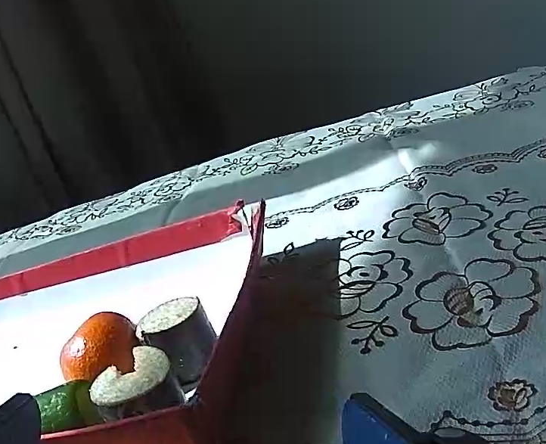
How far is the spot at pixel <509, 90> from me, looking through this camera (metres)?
0.554 metres
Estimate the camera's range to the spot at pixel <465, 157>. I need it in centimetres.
41.4 centimetres
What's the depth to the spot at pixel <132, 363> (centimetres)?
24.6 centimetres
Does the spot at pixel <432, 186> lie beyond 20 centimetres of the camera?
yes
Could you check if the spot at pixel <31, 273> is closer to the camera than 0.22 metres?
no
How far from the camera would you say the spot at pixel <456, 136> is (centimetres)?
46.4 centimetres
